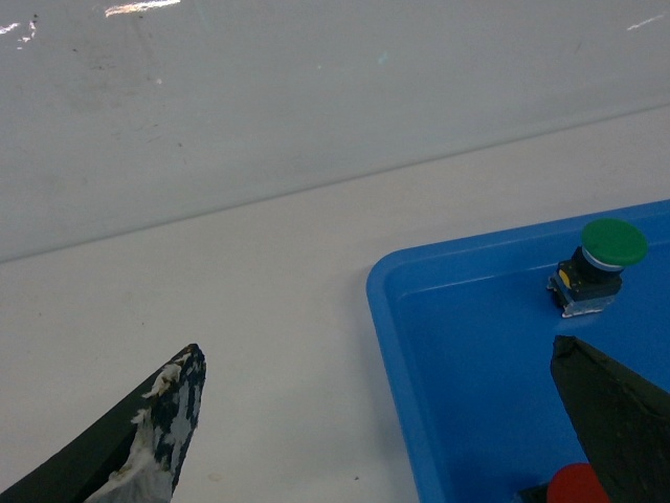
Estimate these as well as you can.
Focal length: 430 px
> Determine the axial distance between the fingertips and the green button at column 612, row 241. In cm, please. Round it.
about 16 centimeters
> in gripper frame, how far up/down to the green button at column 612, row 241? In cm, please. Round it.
down 5 centimeters
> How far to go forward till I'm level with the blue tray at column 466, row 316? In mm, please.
about 184 millimeters
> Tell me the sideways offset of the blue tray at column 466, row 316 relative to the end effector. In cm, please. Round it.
right 8 centimeters
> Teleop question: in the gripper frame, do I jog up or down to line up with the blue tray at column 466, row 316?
down
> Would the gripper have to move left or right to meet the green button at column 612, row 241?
right
